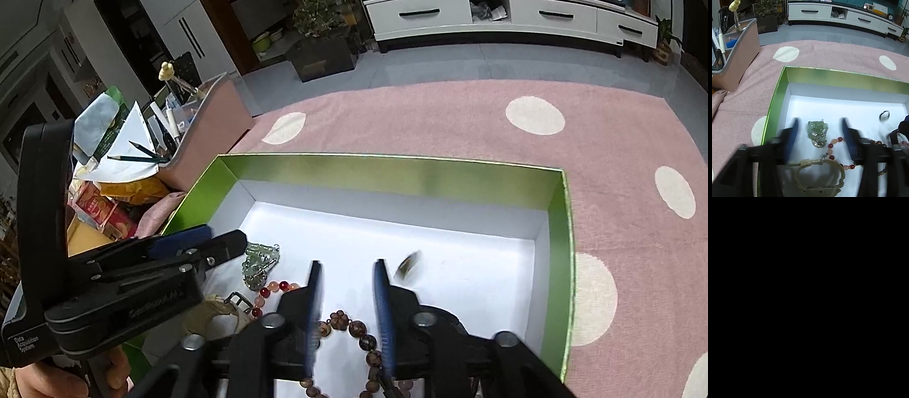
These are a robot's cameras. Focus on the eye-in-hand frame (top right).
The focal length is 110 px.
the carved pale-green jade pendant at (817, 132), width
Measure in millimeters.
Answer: 29 mm
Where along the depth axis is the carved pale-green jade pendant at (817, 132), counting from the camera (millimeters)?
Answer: 158 mm
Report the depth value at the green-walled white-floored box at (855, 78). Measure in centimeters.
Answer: 15.7 cm
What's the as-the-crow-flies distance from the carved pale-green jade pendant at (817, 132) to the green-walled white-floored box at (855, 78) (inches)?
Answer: 3.9 in
